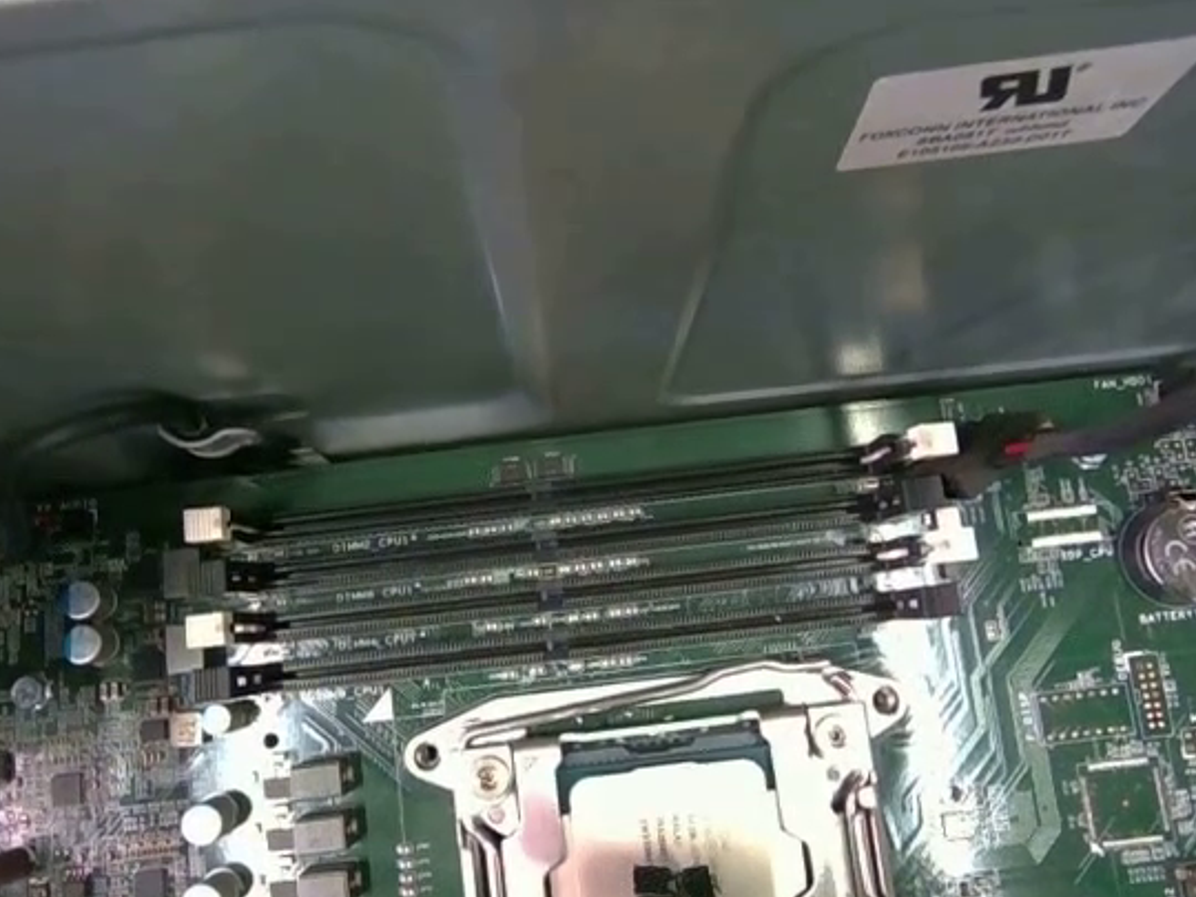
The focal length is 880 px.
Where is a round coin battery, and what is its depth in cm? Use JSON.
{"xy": [1181, 550], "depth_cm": 17.8}
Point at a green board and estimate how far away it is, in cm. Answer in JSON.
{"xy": [1099, 712], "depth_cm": 17.9}
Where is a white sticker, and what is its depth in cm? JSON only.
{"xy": [1022, 100], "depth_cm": 8.2}
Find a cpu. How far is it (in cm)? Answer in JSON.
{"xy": [683, 827], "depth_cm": 16.9}
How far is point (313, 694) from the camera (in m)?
0.181
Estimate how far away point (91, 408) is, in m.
0.147
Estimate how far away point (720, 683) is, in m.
0.178
